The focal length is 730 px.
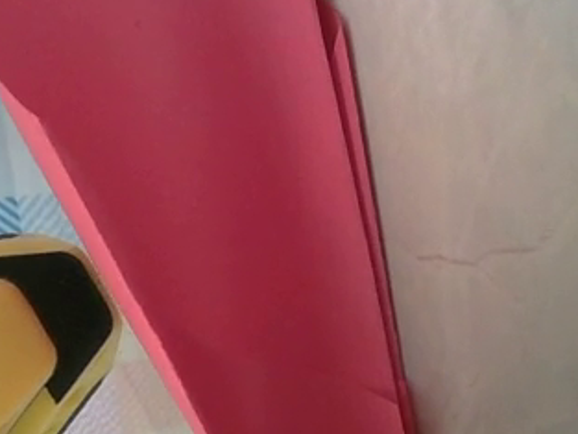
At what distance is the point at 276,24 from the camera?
0.081 m

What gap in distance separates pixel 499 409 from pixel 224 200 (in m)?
0.037

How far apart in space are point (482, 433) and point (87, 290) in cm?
7.4

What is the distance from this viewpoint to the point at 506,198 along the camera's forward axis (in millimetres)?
63

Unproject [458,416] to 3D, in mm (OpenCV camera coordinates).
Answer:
(17, 20, 72)

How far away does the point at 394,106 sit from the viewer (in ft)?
0.250

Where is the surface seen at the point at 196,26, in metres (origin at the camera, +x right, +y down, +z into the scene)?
(-0.010, -0.021, 0.084)

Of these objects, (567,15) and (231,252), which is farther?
(231,252)

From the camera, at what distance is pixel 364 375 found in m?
0.078

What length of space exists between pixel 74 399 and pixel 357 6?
9.2 cm

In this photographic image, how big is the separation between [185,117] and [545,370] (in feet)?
0.156

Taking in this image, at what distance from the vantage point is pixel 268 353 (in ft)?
0.268

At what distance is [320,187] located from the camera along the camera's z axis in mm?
79

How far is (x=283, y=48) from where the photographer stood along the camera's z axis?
0.265 ft

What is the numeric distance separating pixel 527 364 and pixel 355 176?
1.09 inches

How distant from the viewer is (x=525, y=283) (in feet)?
0.202

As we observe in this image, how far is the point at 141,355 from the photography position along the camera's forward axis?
0.687 feet

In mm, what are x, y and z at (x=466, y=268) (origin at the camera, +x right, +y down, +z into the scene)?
(17, 5, 69)

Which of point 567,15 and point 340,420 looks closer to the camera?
point 567,15

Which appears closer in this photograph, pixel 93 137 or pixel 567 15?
pixel 567 15

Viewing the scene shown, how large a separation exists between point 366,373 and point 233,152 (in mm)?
29
